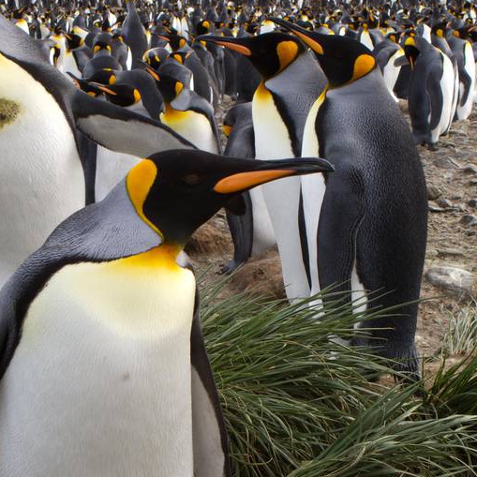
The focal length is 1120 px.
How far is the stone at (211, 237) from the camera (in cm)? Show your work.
Edges: (186, 244), (232, 244)
True size ≈ 30.5 cm
Size in pixels = 232 - 186 = 46 px
Distance = focal length · true size / size in pixels = 1120 · 30.5 / 46 = 742.6 cm
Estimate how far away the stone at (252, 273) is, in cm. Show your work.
Edges: (226, 278), (282, 278)
True size ≈ 30.0 cm
Size in pixels = 282 - 226 = 56 px
Distance = focal length · true size / size in pixels = 1120 · 30.0 / 56 = 600.0 cm
